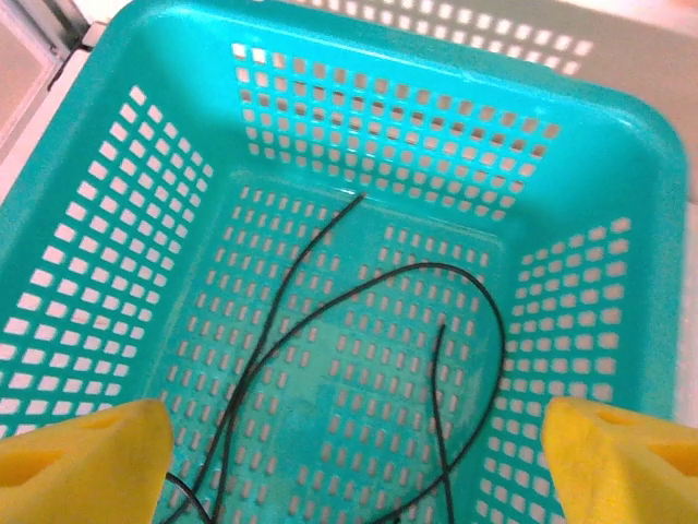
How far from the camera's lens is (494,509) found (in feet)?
0.68

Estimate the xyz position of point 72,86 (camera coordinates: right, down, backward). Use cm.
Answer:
(-12.0, -7.6, -18.4)

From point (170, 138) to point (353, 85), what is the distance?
0.338ft

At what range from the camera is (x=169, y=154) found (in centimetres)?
23.3

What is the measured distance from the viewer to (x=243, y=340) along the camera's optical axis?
0.26 metres

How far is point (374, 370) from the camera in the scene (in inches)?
9.87

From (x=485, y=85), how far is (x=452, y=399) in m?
0.17

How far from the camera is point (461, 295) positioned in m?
0.27

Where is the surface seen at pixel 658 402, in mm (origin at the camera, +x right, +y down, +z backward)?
(110, 50, -151)

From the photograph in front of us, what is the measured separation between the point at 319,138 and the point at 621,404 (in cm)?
19.5

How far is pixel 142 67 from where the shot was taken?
0.663 ft

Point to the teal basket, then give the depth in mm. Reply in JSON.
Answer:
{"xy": [612, 142], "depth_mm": 190}

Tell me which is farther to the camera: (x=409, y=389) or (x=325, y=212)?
(x=325, y=212)

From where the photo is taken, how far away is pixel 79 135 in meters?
0.18

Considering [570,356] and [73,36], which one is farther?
[73,36]

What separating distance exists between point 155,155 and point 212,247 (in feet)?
0.22

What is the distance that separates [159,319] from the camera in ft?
0.82

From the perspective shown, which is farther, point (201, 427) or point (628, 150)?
point (201, 427)
